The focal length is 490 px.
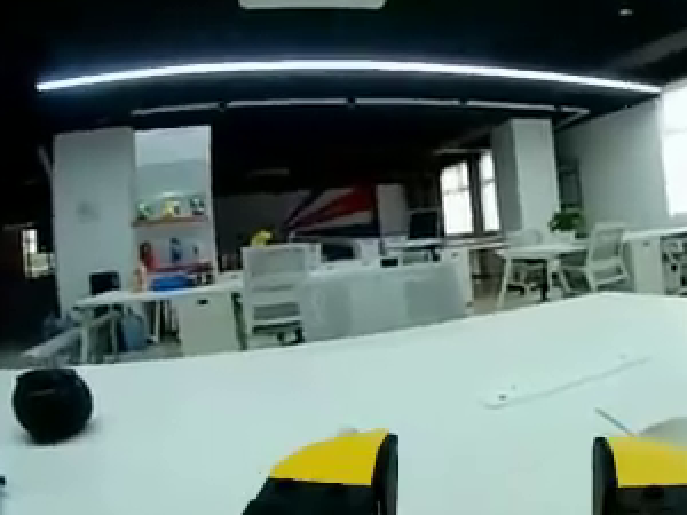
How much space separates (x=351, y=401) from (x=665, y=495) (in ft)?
2.133

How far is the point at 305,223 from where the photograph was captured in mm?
5643

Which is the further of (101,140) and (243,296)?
(101,140)

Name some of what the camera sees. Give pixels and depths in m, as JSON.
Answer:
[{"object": "spoon handle", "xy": [619, 424], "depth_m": 0.446}, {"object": "white power strip", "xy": [564, 383], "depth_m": 0.619}, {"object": "white table", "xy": [468, 422], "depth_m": 0.555}]

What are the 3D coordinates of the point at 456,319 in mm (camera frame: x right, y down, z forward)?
(307, 172, 1298)

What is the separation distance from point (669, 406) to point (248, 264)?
9.437 ft

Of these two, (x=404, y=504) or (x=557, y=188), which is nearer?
(x=404, y=504)

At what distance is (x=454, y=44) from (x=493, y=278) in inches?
113.92

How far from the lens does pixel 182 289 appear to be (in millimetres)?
3385

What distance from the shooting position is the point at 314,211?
565.8cm

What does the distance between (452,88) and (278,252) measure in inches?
121.31

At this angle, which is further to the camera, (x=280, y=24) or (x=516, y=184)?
(x=516, y=184)

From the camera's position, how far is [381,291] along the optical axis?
4.213ft

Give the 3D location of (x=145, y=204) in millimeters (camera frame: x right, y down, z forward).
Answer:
(-1717, -400, 3877)

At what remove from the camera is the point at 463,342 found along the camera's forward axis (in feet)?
3.200

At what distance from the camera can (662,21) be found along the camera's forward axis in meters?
3.071

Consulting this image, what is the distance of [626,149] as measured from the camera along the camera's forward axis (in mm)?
5390

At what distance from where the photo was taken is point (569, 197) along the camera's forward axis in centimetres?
584.0
